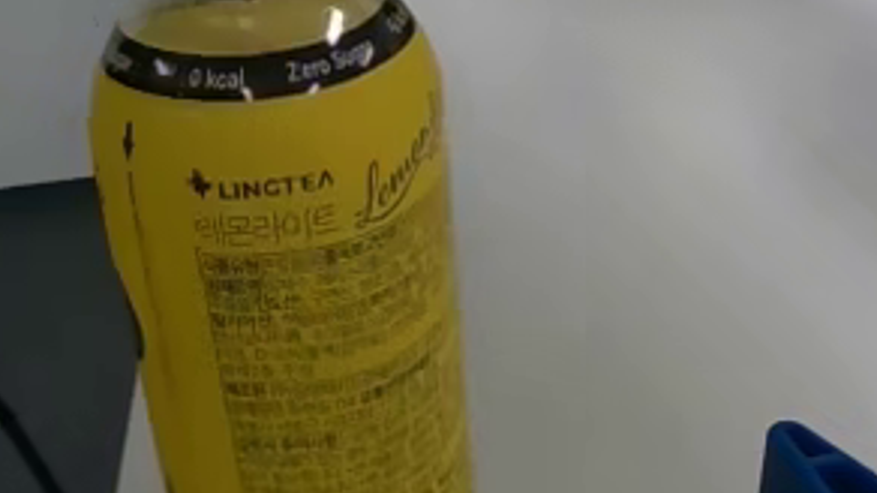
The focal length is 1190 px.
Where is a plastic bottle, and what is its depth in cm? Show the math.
Pixel: (295, 314)
Opposite edges: (126, 287), (452, 260)
Size in the image = √((452 − 126)² + (287 − 260)²) = 327 px
True size ≈ 5.8 cm
Distance from the camera = focal length × true size ÷ size in the image = 1190 × 5.8 ÷ 327 = 21.1 cm
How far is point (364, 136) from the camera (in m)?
0.187
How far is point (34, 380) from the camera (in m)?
1.597
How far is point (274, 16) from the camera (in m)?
0.186
